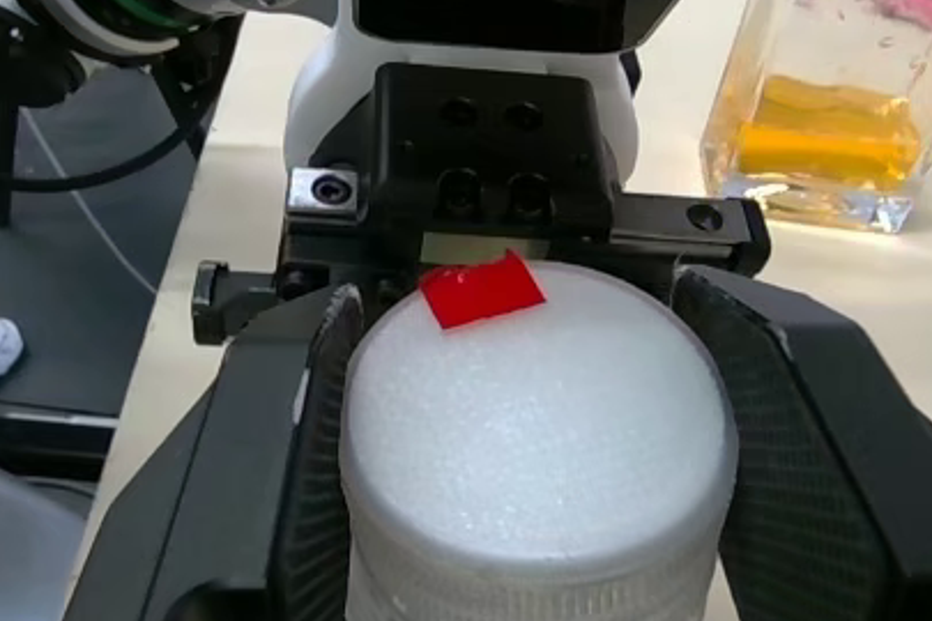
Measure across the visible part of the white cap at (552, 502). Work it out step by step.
Physical size ≈ 3.3 cm
Edge pixels: (351, 515), (730, 492)
Apparent size = sqrt((730 - 351)^2 + (515 - 492)^2) = 380 px
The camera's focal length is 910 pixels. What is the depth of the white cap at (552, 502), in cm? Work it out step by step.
Distance = focal length * physical size / apparent size = 910 * 3.3 / 380 = 7.9 cm
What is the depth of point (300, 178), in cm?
12.6
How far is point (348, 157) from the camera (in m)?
0.153
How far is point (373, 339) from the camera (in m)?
0.091
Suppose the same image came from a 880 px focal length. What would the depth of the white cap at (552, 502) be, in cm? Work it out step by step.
Distance = focal length * physical size / apparent size = 880 * 3.3 / 380 = 7.6 cm
